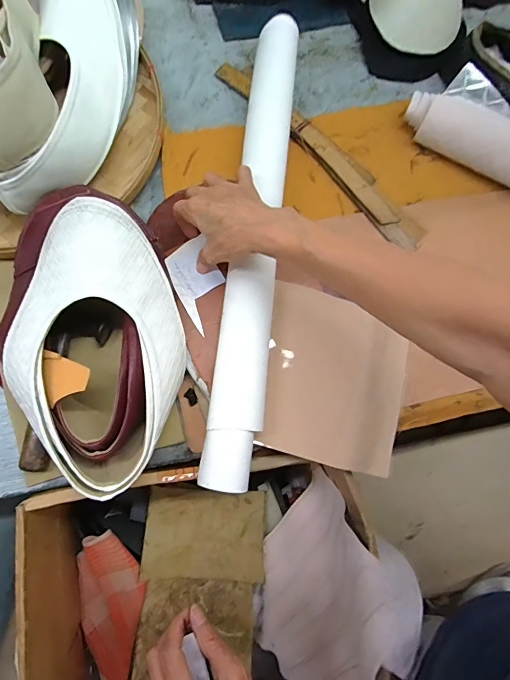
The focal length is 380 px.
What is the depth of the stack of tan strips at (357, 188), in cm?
47.0
